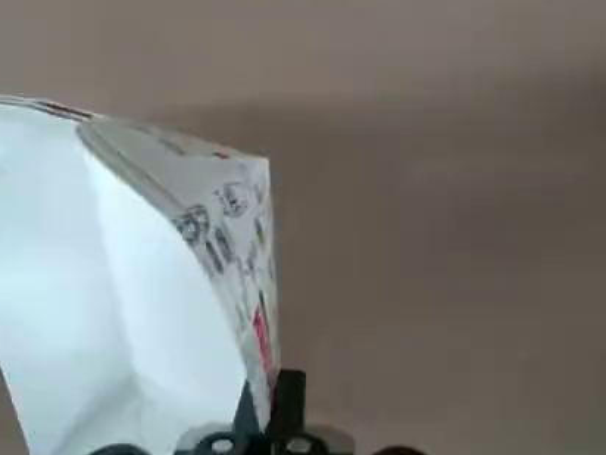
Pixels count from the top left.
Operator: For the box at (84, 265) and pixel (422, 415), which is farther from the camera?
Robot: Pixel (422, 415).
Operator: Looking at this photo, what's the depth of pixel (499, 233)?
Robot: About 266 millimeters.
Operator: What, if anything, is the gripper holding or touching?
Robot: The edge of a white printed container
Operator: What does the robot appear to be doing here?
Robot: Gripping the edge of a paper container
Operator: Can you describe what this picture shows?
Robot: A black gripper at the bottom of the view is at the edge of a white paper container with printed markings on its outside, against a plain brown surface.
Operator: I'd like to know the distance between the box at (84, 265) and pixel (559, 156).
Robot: About 208 millimeters.
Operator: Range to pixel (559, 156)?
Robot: About 259 millimeters.
